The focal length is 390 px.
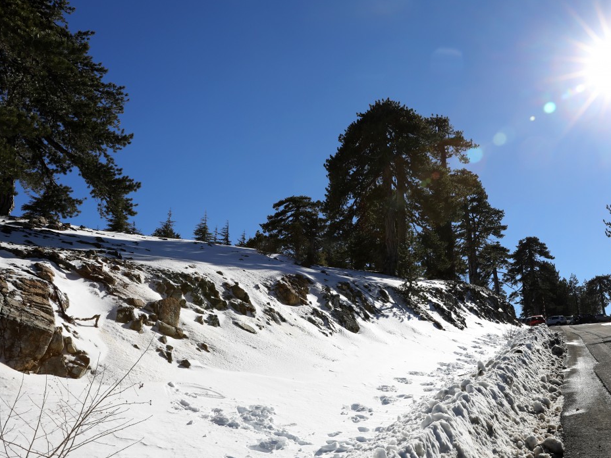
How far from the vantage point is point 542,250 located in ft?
153

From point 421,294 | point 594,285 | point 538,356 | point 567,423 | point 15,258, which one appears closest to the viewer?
point 567,423

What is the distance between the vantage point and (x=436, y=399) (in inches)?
218

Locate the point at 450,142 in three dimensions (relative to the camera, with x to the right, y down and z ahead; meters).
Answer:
(11.03, -6.58, 28.51)

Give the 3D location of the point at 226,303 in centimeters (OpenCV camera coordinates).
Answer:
(-199, 190, 1024)

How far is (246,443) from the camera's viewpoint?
15.6 feet

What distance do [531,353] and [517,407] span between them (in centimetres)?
442

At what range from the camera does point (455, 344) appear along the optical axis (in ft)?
48.4

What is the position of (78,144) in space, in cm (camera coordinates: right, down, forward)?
(-682, -257, 1242)

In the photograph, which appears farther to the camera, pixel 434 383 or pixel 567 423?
pixel 434 383

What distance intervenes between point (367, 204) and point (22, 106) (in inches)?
647

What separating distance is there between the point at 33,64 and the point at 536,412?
13.6m

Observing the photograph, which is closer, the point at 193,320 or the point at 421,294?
the point at 193,320

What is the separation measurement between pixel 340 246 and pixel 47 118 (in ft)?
56.1

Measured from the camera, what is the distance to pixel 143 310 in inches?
318

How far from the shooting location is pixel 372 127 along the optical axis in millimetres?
22084

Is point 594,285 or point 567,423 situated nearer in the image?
point 567,423

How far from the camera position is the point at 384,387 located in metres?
8.09

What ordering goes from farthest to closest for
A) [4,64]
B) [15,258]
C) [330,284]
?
[330,284]
[4,64]
[15,258]

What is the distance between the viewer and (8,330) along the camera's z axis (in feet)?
18.1

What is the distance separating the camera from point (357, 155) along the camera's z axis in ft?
73.3

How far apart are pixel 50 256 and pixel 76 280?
0.97 m

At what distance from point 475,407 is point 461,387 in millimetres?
832
